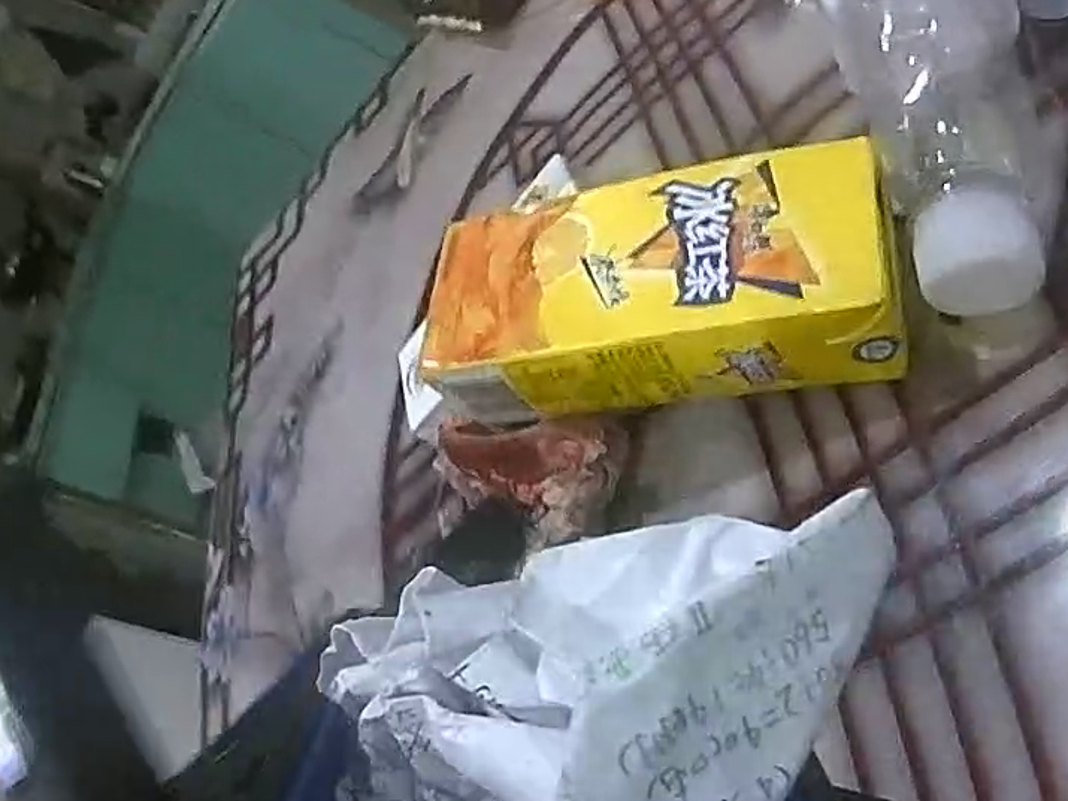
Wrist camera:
the yellow carton near [674, 293] is the destination; in depth from the camera, the crumpled paper near [614, 727] goes farther
Vertical direction of the crumpled paper near [614, 727] from the yellow carton near [674, 293] in the frame: down
